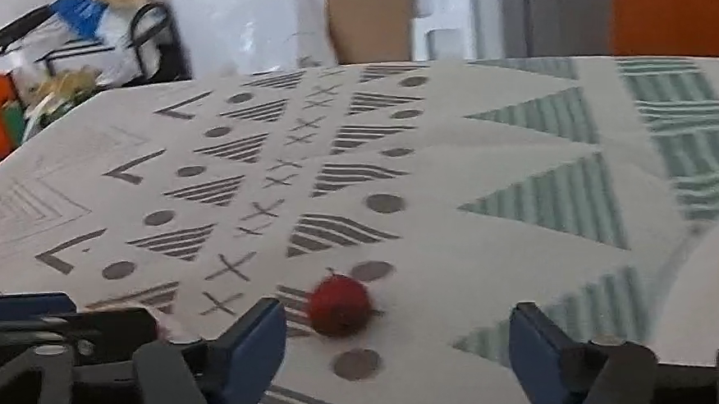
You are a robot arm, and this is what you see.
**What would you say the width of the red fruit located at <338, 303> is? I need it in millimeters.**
approximately 24 millimeters

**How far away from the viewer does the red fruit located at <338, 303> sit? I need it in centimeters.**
approximately 22.0 centimeters

